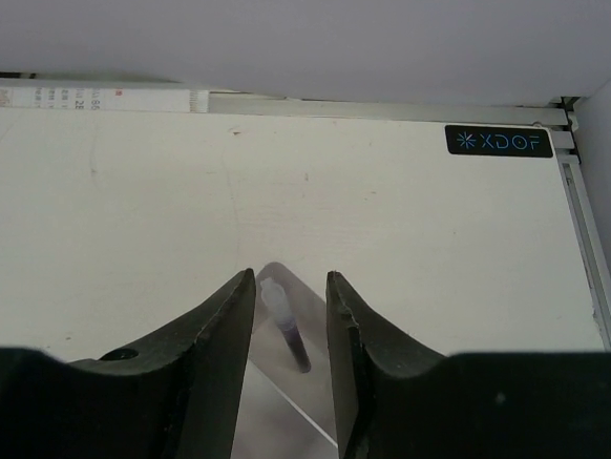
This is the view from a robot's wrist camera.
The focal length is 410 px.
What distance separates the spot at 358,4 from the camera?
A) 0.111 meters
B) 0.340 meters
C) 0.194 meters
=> B
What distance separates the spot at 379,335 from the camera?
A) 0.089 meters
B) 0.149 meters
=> A
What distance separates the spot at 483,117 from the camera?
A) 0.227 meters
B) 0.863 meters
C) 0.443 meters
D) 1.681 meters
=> C
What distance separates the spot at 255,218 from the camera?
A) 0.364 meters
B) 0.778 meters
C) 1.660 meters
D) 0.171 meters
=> A
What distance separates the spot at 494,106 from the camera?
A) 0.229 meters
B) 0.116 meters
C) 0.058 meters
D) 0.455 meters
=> D
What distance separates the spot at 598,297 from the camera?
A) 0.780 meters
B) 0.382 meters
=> B
